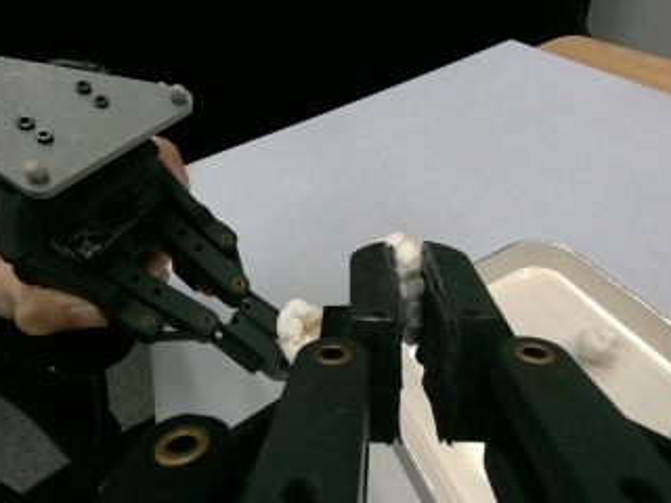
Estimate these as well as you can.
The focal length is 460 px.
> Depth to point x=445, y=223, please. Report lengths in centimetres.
35.2 cm
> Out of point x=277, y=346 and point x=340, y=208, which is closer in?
point x=277, y=346
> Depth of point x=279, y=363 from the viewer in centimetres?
19.5 cm
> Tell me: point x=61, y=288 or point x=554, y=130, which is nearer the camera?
point x=61, y=288
